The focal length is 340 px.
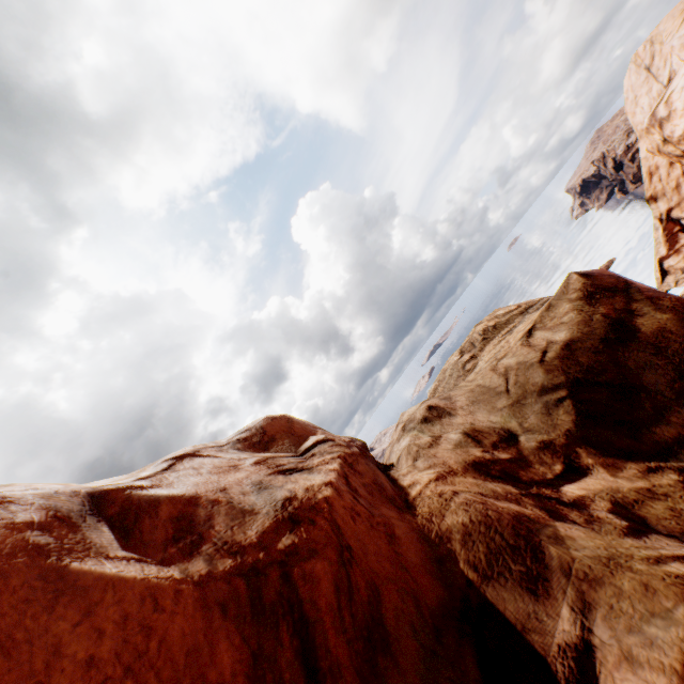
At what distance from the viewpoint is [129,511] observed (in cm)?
402

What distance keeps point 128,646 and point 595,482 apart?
608 cm

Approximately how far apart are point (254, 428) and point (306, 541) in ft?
17.1

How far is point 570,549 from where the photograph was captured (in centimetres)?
374

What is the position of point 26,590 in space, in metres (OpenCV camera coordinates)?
(-2.32, 1.82, 2.51)

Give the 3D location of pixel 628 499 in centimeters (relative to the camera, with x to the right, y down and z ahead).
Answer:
(392, 216, 468)

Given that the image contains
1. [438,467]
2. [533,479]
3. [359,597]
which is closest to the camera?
[359,597]

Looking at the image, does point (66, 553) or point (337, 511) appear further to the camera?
point (337, 511)

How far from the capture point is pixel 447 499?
200 inches

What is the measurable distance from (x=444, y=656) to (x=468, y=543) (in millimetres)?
1188

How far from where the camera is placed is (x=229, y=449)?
757cm

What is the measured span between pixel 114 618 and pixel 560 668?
376cm

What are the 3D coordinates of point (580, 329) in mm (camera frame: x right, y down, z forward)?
(4960, -255, 7102)

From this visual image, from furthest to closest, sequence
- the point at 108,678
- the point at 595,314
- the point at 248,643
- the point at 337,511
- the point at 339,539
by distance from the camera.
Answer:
the point at 595,314
the point at 337,511
the point at 339,539
the point at 248,643
the point at 108,678

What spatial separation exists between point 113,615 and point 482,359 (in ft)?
35.7

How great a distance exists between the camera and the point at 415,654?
11.4 ft

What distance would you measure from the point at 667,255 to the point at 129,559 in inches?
3053

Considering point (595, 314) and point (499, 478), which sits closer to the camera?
point (499, 478)

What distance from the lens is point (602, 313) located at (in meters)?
6.95

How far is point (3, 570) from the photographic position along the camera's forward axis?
2533 mm

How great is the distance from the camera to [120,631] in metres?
2.55

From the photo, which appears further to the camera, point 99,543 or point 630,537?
point 630,537

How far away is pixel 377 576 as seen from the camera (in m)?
3.85
